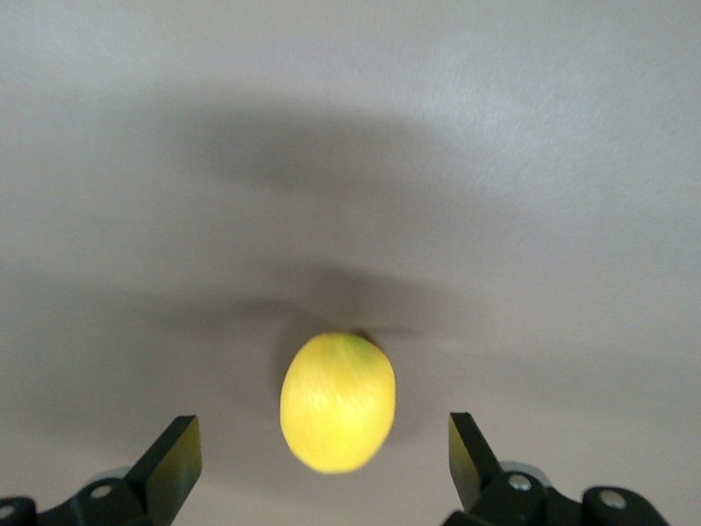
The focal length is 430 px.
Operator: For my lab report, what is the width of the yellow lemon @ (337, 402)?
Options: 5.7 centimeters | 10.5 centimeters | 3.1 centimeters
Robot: 5.7 centimeters
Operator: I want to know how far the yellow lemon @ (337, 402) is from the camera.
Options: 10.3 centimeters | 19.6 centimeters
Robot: 19.6 centimeters
